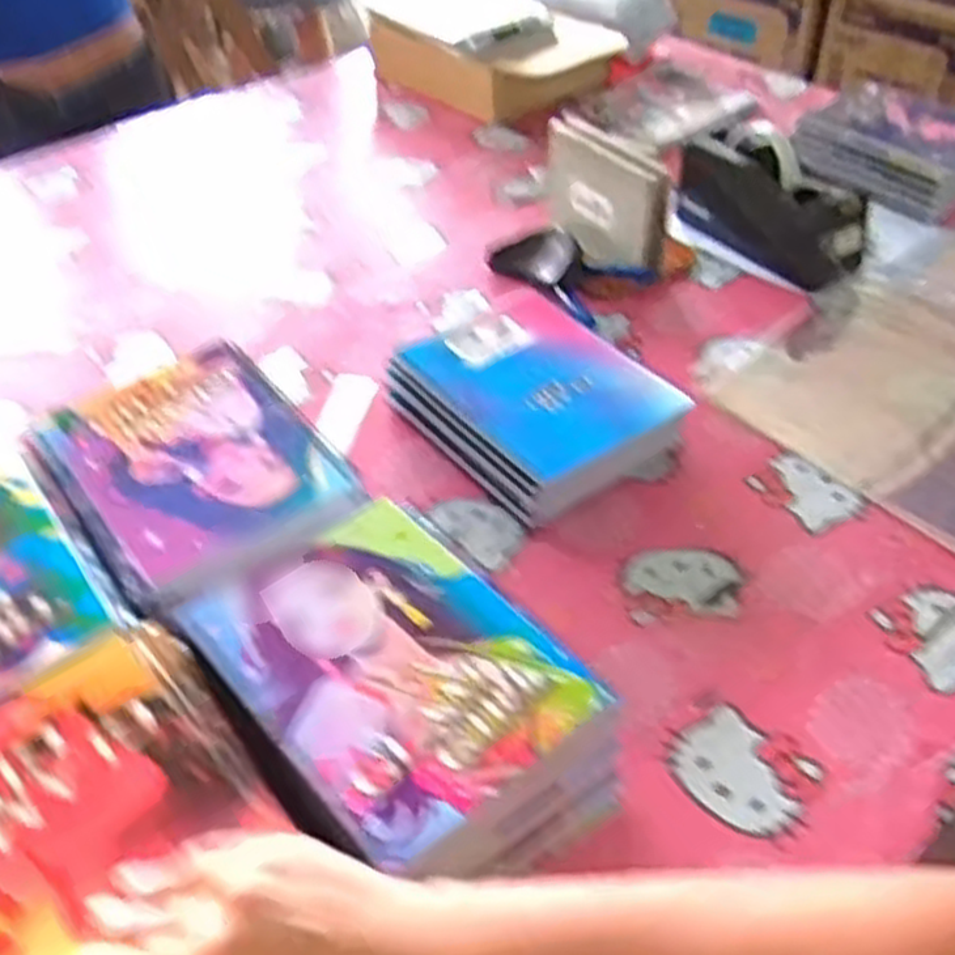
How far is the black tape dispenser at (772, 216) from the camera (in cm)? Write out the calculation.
Edges: (683, 147), (864, 252)
Actual size: about 20.9 cm
Size in the image = sqrt((864 - 683)^2 + (252 - 147)^2) = 209 px
Focal length: about 990 px
Distance from the camera = focal length * actual size / size in the image = 990 * 20.9 / 209 = 99.0 cm
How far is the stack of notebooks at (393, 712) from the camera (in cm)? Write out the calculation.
Edges: (313, 543), (551, 851)
Actual size: about 22.4 cm
Size in the image = sqrt((551 - 313)^2 + (851 - 543)^2) = 389 px
Distance from the camera = focal length * actual size / size in the image = 990 * 22.4 / 389 = 57.0 cm
